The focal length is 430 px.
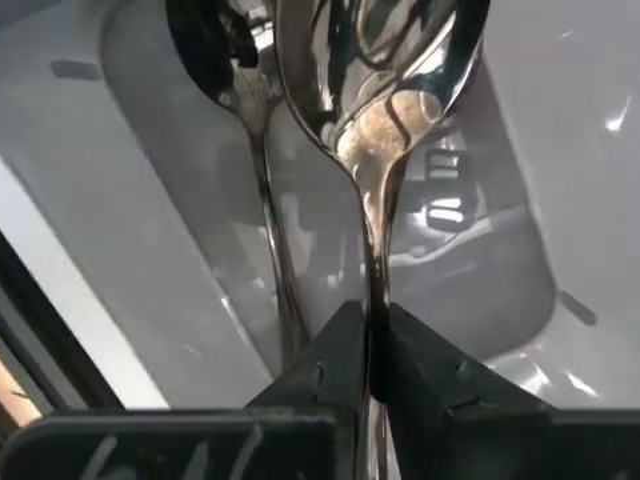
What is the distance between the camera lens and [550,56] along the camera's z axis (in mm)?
139

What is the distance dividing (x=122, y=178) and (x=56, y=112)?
1.13 inches

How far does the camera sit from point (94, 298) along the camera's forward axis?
16.4 centimetres

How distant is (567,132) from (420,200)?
0.055m

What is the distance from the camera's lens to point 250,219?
161 millimetres

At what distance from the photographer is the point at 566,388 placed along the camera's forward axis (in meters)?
0.177

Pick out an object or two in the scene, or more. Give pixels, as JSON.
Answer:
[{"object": "all-metal spoon", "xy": [375, 94]}]

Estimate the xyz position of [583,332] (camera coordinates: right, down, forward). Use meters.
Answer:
(0.106, 0.037, 0.169)

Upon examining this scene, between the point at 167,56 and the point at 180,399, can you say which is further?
the point at 180,399

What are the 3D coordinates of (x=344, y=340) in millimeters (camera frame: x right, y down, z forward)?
(5, 19, 80)

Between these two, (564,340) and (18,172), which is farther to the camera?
(564,340)

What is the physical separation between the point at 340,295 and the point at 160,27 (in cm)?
11.2

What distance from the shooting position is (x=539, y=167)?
0.150 metres

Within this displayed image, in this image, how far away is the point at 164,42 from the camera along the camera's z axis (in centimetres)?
14.4

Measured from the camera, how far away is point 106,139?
151 mm

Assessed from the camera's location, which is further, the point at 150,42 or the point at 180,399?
the point at 180,399

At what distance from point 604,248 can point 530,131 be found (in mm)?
55

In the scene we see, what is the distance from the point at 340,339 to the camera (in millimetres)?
81
